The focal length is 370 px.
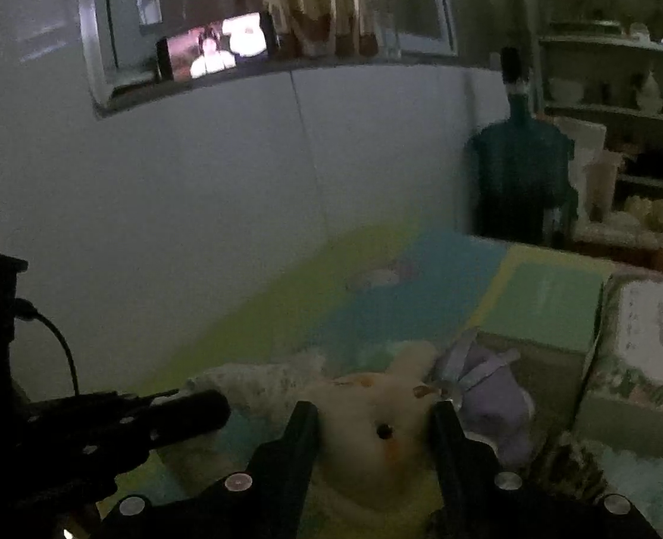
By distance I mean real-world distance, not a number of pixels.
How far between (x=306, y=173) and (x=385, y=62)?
0.961 feet

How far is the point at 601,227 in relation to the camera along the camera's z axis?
2.554ft

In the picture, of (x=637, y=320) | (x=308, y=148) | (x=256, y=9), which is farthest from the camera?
(x=308, y=148)

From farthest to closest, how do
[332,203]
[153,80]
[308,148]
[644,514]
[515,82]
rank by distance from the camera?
[515,82]
[332,203]
[308,148]
[153,80]
[644,514]

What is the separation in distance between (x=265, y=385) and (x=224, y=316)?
268mm

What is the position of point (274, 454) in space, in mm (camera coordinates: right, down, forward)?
(-16, 47, 85)

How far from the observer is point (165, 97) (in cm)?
32.7

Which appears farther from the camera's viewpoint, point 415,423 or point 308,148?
point 308,148

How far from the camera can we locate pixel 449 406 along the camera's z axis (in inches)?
4.16

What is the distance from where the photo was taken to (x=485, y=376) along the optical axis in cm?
12.9

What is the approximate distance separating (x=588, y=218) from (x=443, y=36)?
0.796 meters

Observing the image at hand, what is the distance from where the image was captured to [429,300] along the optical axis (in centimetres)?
34.2

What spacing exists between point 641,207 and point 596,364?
126.4cm

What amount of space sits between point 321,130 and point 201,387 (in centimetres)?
42.7

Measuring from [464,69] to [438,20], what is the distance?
0.819 feet

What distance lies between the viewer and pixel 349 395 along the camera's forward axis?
4.68 inches

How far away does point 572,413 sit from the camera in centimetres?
16.2

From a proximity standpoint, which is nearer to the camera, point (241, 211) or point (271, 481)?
point (271, 481)

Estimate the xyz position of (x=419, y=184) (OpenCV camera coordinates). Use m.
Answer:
(0.175, -0.175, 0.722)

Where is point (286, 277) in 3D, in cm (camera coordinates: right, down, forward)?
(-5.8, 1.0, 46.9)

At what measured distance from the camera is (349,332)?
0.326 metres

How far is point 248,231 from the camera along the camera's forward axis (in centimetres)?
43.4

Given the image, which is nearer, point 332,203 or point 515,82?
point 332,203
